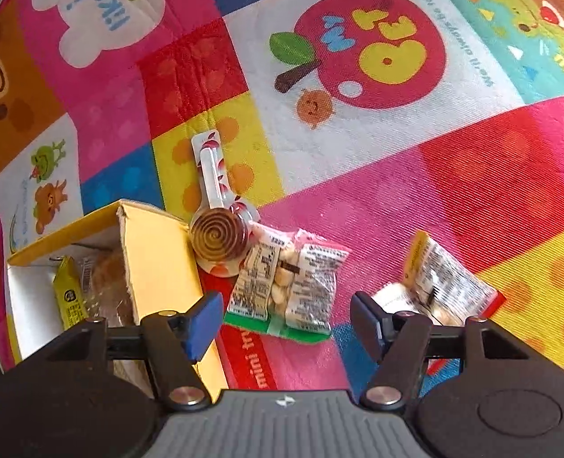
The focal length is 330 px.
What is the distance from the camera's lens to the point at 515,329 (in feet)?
0.585

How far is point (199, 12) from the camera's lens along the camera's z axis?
0.262 metres

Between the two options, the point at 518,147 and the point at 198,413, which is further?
the point at 518,147

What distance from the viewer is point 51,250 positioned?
0.723ft

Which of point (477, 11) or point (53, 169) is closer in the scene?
point (477, 11)

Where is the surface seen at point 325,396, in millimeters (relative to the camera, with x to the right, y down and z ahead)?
(8, 32, 58)

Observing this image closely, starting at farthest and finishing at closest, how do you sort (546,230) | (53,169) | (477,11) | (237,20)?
(53,169)
(237,20)
(477,11)
(546,230)

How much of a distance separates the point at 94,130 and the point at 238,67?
0.171m

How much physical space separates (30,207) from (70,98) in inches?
5.56

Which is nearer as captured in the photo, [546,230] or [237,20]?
[546,230]

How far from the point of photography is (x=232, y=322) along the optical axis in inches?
8.78

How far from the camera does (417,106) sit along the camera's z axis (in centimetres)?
21.5

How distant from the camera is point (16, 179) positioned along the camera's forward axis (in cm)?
33.0

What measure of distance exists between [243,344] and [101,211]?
13.5cm

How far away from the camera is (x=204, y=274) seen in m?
0.244

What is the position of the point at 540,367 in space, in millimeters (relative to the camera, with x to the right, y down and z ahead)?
(59, 32, 54)

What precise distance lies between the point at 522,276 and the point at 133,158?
1.085ft

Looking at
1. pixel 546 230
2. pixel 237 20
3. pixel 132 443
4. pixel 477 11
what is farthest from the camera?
pixel 237 20

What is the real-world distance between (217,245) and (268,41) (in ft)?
0.587

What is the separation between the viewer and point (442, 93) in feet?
0.691

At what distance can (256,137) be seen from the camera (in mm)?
248

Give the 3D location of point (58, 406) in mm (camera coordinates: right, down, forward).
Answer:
(-42, 34, 46)

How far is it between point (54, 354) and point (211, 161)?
20.5cm
